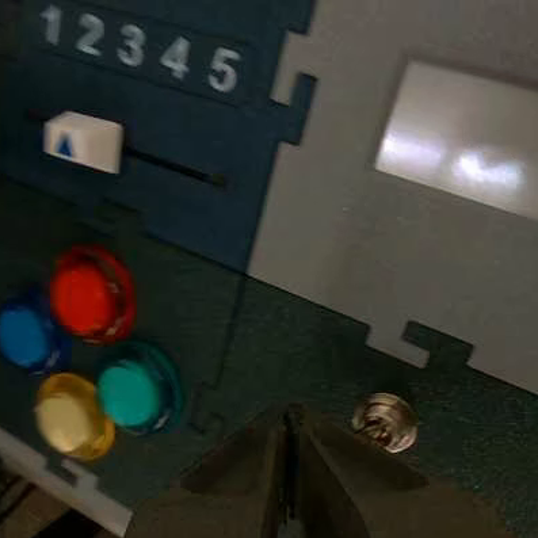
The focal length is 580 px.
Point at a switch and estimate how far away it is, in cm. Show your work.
Pixel: (81, 136)
Edges: (44, 130), (120, 149)
Size in pixels = √((120 - 44)² + (149 - 130)²) = 78 px
Actual size ≈ 2.2 cm
Depth = focal length × actual size / size in pixels = 580 × 2.2 / 78 = 16.4 cm
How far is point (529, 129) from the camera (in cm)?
12.6
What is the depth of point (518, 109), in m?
0.126
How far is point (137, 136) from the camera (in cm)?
17.1
